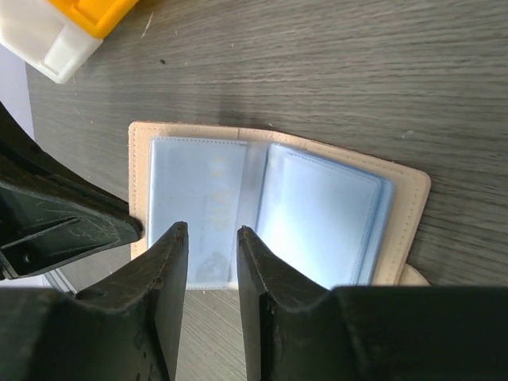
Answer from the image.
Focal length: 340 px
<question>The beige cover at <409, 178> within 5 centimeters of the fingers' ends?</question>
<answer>no</answer>
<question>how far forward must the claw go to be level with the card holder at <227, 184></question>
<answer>about 1.6 inches</answer>
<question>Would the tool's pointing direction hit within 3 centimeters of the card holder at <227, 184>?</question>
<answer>yes</answer>
